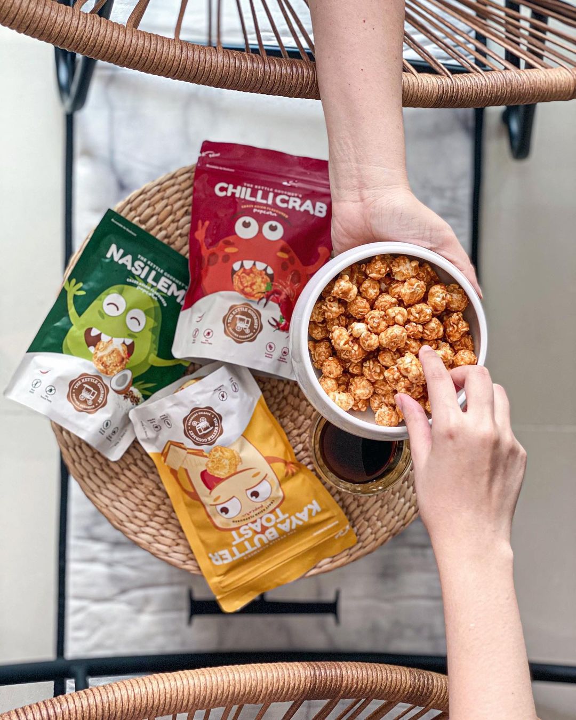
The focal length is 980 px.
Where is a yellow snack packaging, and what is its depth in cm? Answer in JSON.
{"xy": [238, 485], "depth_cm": 87.0}
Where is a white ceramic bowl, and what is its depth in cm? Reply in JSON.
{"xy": [302, 333], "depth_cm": 73.6}
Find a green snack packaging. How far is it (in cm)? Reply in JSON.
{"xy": [106, 335], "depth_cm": 87.3}
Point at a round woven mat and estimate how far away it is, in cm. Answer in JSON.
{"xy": [286, 401], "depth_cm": 89.9}
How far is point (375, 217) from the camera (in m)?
0.757
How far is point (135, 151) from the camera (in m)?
1.055
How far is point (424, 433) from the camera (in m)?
0.683
